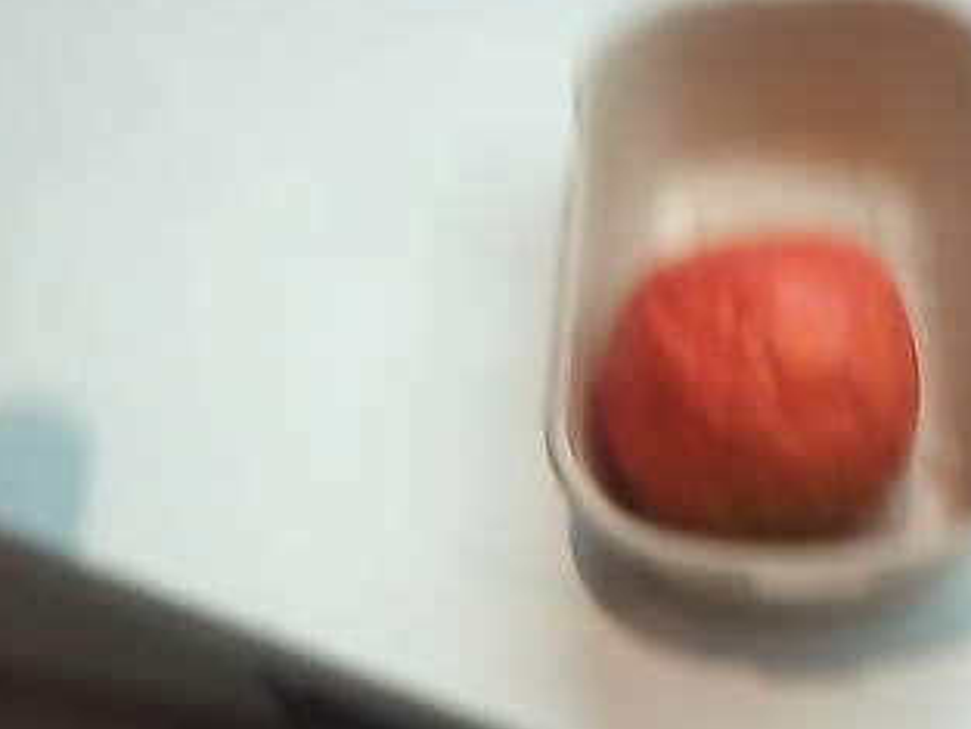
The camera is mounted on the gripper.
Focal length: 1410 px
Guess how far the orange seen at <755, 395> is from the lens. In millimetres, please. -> 292 mm.
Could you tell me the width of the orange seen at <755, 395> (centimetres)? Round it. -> 7 cm.
